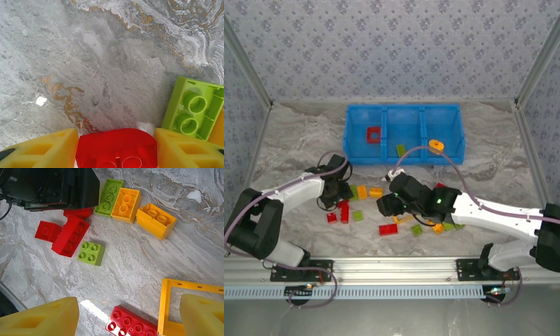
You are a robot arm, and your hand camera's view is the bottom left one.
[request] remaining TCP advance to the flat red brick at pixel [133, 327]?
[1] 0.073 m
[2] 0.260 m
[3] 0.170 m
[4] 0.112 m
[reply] 1
